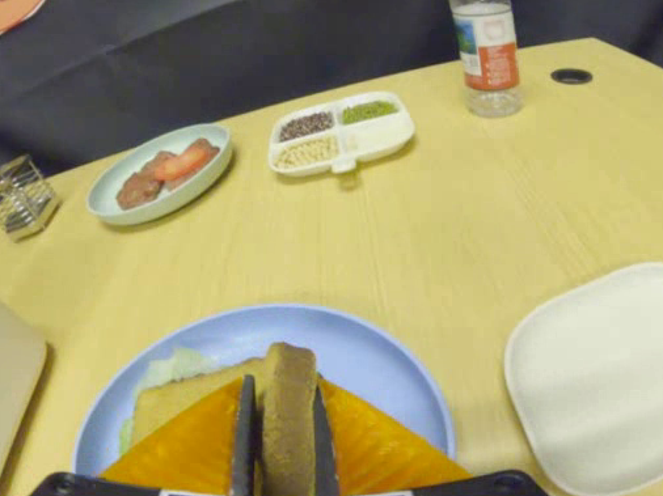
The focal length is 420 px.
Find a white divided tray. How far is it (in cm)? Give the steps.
Position in the image: (368, 140)
Endpoints: (269, 154), (410, 118)
Size in pixels = √((410 − 269)² + (154 − 118)²) = 146 px
True size ≈ 16.3 cm
Distance from the camera = focal length × true size ÷ size in pixels = 420 × 16.3 ÷ 146 = 46.9 cm
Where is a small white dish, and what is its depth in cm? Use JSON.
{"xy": [118, 215], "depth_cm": 43.3}
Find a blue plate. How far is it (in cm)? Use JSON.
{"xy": [368, 365], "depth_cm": 20.9}
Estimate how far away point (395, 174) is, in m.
0.391
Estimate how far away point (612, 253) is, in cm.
22.5
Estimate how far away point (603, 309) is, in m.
0.189
